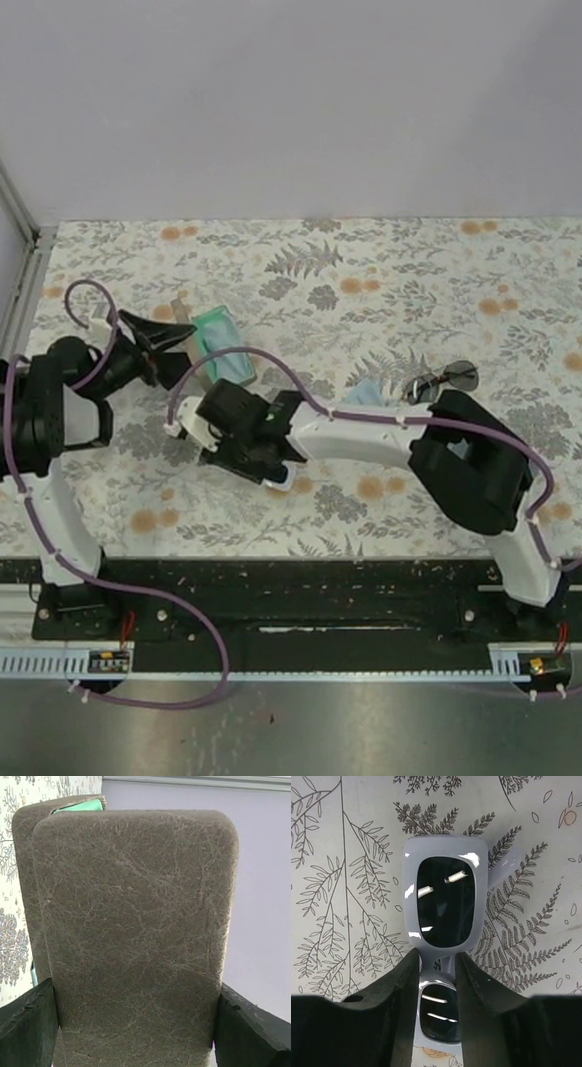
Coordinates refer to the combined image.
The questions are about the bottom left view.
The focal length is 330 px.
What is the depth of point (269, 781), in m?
0.870
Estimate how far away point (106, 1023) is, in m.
0.131
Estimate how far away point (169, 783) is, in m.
0.888
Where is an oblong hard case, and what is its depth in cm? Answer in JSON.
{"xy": [136, 907], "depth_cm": 10.8}
